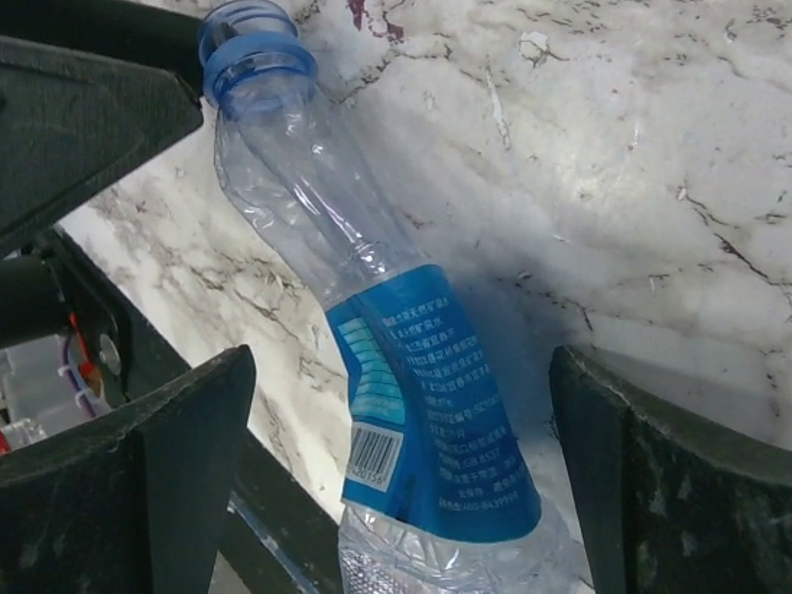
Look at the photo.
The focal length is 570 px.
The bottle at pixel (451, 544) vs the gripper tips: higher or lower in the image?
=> lower
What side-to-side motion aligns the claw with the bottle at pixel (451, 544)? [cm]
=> 1.3 centimetres right
